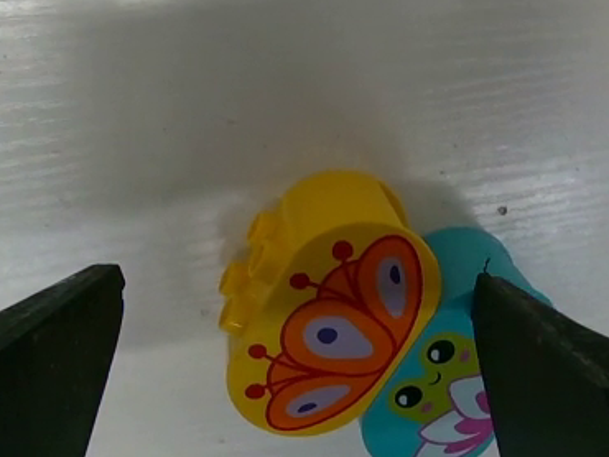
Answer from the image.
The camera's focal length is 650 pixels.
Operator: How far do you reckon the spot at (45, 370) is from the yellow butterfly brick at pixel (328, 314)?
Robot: It comes to 6.2 centimetres.
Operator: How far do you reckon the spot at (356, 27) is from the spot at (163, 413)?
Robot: It comes to 12.5 centimetres.
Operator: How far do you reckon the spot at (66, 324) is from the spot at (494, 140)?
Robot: It comes to 11.3 centimetres.
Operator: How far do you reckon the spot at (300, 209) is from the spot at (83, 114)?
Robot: It comes to 5.6 centimetres.
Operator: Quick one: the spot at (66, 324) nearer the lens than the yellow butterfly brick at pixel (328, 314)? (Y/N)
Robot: Y
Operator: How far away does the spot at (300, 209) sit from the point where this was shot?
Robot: The spot at (300, 209) sits about 15.3 centimetres away.
